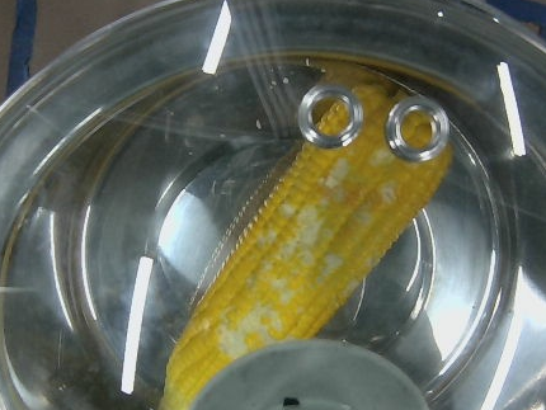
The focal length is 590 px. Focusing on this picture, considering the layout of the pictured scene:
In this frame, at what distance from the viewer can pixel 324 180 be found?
21.3cm

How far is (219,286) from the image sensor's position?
9.47 inches

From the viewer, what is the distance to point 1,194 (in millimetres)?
179

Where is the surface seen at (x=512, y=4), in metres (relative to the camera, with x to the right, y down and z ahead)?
(0.115, -0.096, 0.287)

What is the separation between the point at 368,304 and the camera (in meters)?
0.30

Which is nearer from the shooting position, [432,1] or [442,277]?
[432,1]

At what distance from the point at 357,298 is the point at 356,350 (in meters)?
0.15

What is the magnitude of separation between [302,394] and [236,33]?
0.10 meters

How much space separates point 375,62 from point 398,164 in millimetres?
41

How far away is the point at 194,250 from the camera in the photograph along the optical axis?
28.7cm

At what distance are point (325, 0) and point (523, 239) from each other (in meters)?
0.14

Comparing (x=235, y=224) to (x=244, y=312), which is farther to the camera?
(x=235, y=224)

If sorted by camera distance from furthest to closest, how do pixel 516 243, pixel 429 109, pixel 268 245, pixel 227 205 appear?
pixel 227 205
pixel 516 243
pixel 268 245
pixel 429 109

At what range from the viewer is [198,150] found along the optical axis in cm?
26.2

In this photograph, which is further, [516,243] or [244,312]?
[516,243]

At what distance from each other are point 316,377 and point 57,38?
0.22m

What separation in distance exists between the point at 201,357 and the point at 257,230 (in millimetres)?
58

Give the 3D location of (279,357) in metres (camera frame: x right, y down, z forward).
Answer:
(0.002, 0.039, 0.150)

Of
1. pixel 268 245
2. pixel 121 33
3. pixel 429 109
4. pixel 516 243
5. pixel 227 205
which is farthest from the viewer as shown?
pixel 227 205

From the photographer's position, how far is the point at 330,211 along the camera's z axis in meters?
0.21

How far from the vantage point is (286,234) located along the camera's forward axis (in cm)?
22.0

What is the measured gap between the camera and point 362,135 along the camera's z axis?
0.21 metres

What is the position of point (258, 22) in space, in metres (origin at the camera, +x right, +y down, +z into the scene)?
(-0.004, -0.051, 0.169)
